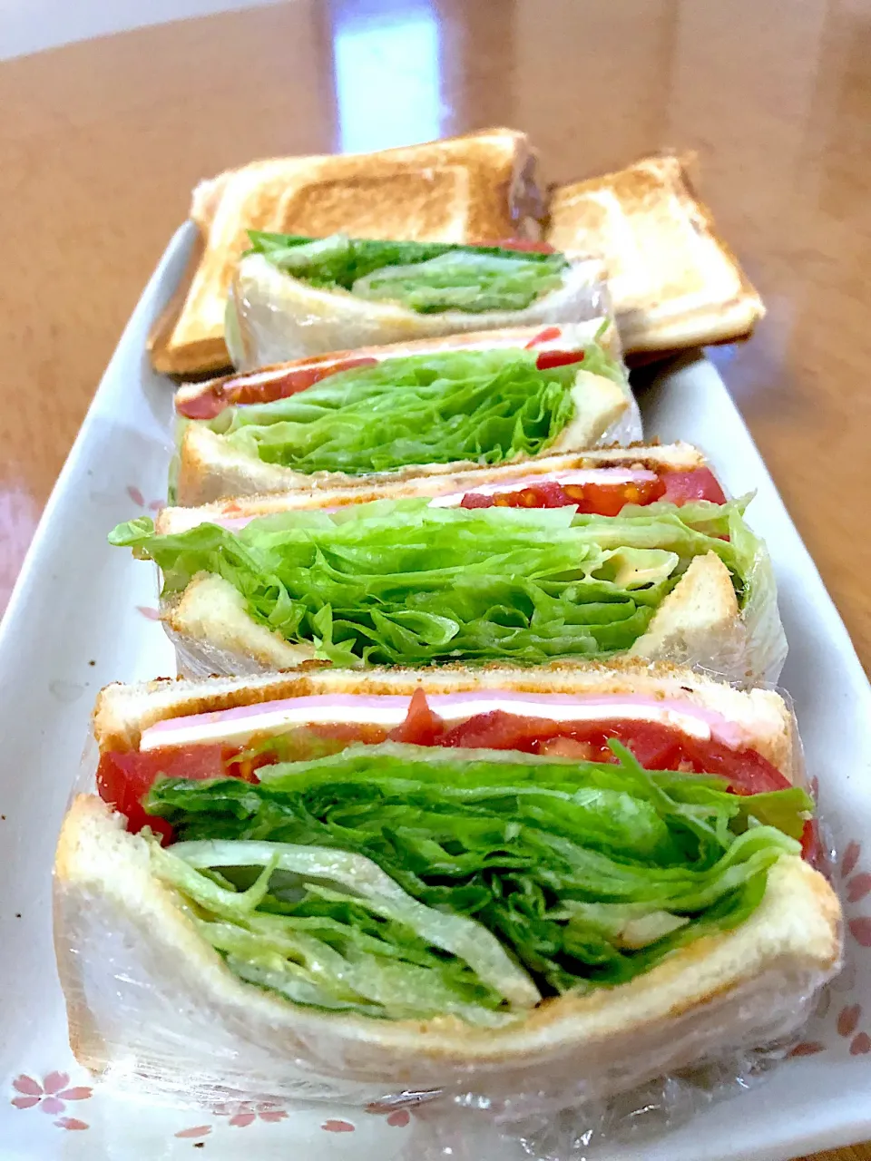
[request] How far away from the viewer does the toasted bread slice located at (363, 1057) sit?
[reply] 179 mm
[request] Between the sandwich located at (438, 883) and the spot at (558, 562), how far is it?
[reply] 67 mm
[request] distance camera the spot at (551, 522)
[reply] 226 mm
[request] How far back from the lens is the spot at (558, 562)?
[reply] 219 mm
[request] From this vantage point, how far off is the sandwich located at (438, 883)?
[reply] 177 mm
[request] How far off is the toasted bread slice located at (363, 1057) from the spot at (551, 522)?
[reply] 100 mm
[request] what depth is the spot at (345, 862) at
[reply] 175 mm
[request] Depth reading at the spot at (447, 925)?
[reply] 172 mm
